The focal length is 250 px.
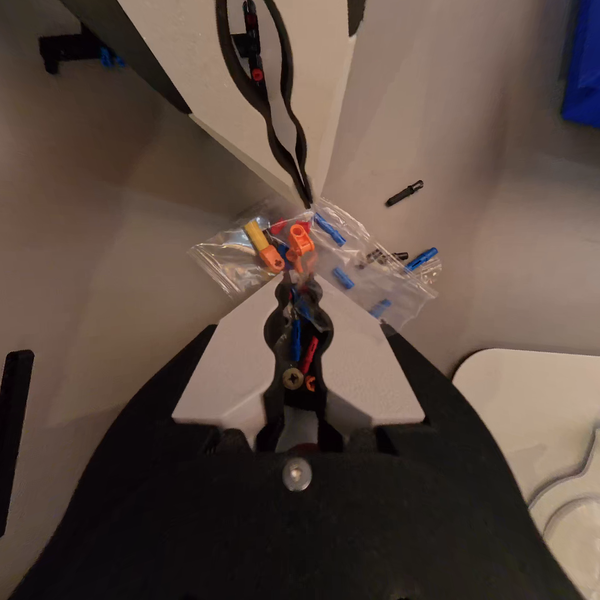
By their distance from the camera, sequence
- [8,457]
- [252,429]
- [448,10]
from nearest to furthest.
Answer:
[252,429] → [8,457] → [448,10]

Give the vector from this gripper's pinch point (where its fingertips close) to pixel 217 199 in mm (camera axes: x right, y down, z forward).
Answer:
(-51, -47, 3)

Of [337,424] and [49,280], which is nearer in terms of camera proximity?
[337,424]

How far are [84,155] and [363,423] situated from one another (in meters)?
0.21

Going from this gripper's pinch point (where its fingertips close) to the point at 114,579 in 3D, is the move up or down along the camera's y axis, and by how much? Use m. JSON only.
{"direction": "down", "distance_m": 0.057}

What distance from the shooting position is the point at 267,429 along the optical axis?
150 mm

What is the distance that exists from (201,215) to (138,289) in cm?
5.8

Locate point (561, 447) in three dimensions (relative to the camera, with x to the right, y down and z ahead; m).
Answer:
(0.161, 0.091, 0.155)

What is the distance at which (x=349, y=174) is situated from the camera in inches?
6.31

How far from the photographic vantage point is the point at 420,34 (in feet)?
0.55

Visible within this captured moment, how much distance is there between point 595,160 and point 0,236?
0.38 m

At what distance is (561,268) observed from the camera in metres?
0.16

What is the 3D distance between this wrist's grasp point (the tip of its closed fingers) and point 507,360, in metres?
0.14

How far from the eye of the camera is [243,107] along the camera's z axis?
0.09 meters

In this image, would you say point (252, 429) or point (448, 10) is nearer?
point (252, 429)

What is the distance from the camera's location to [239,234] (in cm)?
15.4

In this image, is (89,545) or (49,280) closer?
(89,545)

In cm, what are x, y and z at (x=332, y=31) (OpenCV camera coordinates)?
(1.0, -8.0, 7.5)

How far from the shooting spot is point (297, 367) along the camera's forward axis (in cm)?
15.2

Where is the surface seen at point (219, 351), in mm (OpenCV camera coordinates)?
(-26, 17, 82)

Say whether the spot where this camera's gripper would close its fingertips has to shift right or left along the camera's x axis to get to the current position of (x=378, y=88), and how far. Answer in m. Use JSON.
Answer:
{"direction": "right", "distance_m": 0.051}

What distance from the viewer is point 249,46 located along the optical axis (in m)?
0.15

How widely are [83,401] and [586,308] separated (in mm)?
316

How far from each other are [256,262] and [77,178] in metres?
0.12

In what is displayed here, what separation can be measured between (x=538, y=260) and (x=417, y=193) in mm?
91

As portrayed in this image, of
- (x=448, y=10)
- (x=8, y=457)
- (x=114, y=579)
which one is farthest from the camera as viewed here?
(x=448, y=10)

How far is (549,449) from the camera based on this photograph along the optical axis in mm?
154
